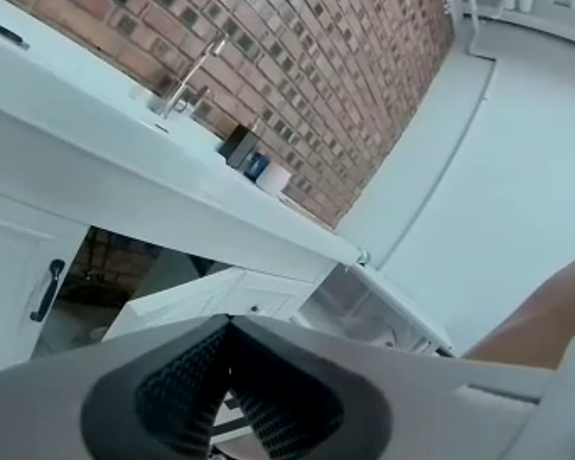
Q: Need depth of pixel <253, 19> from the camera. I need it in mm.
A: 613 mm
Q: Compute the depth of pixel <360, 24> in camera coordinates. I need it in mm.
A: 882 mm
Q: Which one's further back, pixel <191, 201> or pixel <459, 295>?
A: pixel <459, 295>
Q: Okay, pixel <24, 285> versus pixel <326, 241>: which one's closer to the camera?
A: pixel <24, 285>
Q: How far is pixel <191, 201> away from pixel <253, 19>? I need it in mm.
A: 673 mm
